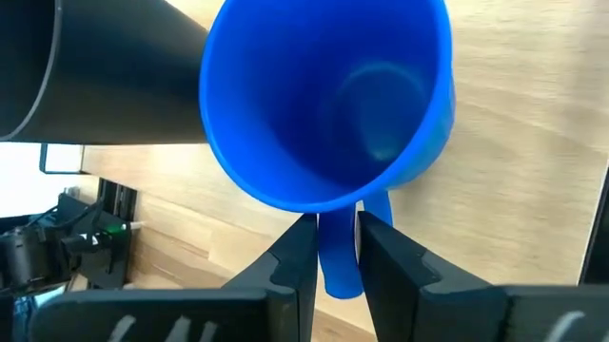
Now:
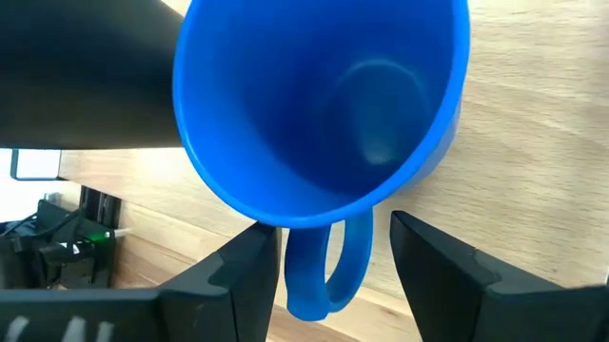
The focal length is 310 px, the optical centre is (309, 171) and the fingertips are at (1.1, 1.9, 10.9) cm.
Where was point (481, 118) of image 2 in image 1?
[473, 117]
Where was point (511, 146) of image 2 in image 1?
[499, 144]
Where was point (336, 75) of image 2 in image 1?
[340, 79]
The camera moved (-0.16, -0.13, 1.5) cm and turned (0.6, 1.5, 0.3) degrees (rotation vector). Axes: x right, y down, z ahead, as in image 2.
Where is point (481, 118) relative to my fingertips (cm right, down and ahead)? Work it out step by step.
In image 1: (473, 117)
Lens distortion: small
Without the rotation = (473, 117) rotated by (-0.6, -1.5, -0.3) degrees = (462, 120)
Disparity in x = 462 - 481 = -19 px
Pixels from centre = 462 - 309 = 153 px
Depth = (focal length * move right - pixels from centre * move ahead) / disparity = (310 * (-0.16) - 153 * 1.5) / (-19) = (-49.6 - 229.5) / (-19) = -279.1 / (-19) = 14.7 cm
Right of the camera ~ 8.3 cm
Down from the camera ~ -2.6 cm
From the fingertips = (right, down, depth) - fingertips = (8.3, -2.6, 14.7) - (1.1, 1.9, 10.9) = (7.2, -4.5, 3.8) cm
Is that point where the fingertips would close? no
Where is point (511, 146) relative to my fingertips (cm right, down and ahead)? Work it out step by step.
In image 1: (499, 144)
Lens distortion: small
Without the rotation = (499, 144) rotated by (-0.6, -1.5, -0.3) degrees = (488, 147)
Disparity in x = 488 - 511 = -23 px
Pixels from centre = 488 - 309 = 179 px
Depth = (focal length * move right - pixels from centre * move ahead) / disparity = (310 * (-0.16) - 179 * 1.5) / (-23) = (-49.6 - 268.5) / (-23) = -318.1 / (-23) = 13.8 cm
Right of the camera = (x - centre x) * depth / focal length = (511 - 309) * 13.8 / 310 = 9.0 cm
Down from the camera = (y - centre y) * depth / focal length = (146 - 171) * 13.8 / 310 = -1.1 cm
From the fingertips = (right, down, depth) - fingertips = (9.0, -1.1, 13.8) - (1.1, 1.9, 10.9) = (7.9, -3.0, 2.9) cm
Is that point where the fingertips would close? no
